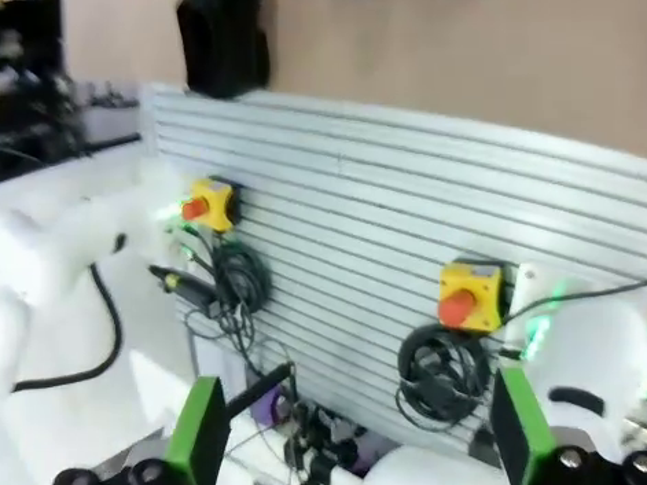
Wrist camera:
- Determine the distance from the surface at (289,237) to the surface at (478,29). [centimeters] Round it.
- Straight line: 52cm.
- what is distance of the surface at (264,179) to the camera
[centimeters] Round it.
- About 84cm.
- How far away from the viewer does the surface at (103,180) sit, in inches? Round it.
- I'd estimate 48in.
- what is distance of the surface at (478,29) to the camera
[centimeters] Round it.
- Somewhere near 41cm.
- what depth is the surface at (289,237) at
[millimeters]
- About 854mm from the camera.
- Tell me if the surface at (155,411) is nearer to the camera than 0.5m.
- no
